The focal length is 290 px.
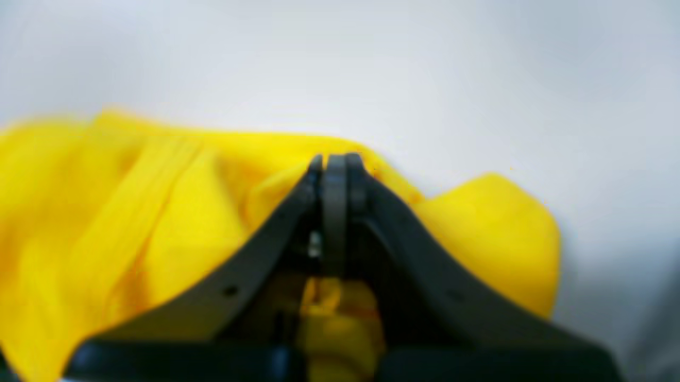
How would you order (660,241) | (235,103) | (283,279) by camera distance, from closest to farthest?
(283,279), (660,241), (235,103)

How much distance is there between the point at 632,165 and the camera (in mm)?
119

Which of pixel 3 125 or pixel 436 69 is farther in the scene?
pixel 3 125

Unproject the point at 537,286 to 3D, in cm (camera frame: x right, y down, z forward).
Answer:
(7.2, 3.5, 10.5)

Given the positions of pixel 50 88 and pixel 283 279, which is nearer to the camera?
pixel 283 279

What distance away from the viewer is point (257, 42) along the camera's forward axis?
0.518 feet

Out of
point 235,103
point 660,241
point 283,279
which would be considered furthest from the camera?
point 235,103

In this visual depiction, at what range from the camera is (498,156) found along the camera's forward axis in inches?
5.11

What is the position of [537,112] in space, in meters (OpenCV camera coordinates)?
(0.087, -0.035, 0.128)

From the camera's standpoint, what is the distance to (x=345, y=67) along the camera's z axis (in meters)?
0.147

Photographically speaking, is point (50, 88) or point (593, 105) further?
point (50, 88)

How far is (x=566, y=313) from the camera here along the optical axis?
119 mm

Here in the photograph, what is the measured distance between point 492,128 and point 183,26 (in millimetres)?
179

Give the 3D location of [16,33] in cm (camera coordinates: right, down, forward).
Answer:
(-22.6, -11.0, 19.7)

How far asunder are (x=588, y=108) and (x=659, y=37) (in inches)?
1.66

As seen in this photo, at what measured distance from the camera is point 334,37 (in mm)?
150

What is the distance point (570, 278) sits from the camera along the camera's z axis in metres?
0.120

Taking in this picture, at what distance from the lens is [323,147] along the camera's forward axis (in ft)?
0.463

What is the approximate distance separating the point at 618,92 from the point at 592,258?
2.83 inches

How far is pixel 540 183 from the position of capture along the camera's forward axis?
12.6cm

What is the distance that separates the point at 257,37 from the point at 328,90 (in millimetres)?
52

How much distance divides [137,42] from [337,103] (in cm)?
13.3
